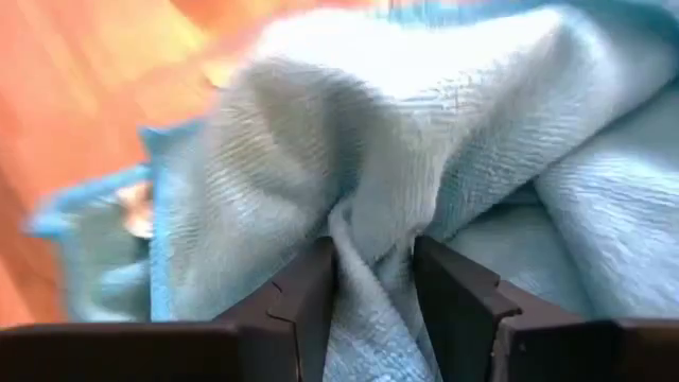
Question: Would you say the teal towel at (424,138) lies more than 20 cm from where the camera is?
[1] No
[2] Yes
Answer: 1

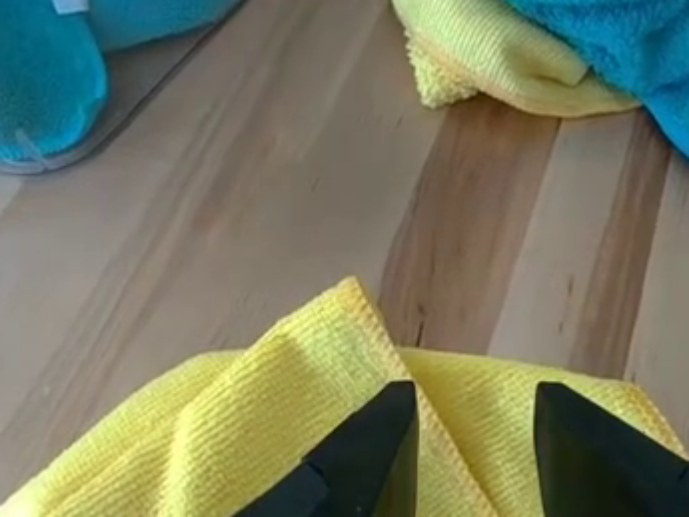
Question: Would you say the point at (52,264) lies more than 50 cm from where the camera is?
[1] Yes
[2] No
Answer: 2

